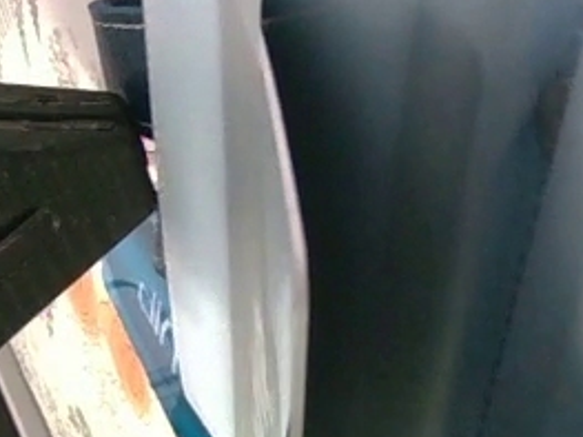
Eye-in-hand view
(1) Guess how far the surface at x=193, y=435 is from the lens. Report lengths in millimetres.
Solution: around 193 millimetres
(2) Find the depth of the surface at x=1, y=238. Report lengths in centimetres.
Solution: around 14.3 centimetres
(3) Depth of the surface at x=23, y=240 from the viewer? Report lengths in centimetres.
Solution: around 14.0 centimetres
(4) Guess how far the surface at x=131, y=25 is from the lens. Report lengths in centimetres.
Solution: around 13.7 centimetres
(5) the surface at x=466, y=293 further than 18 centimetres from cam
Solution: no
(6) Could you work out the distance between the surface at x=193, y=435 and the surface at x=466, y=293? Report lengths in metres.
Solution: around 0.128 metres
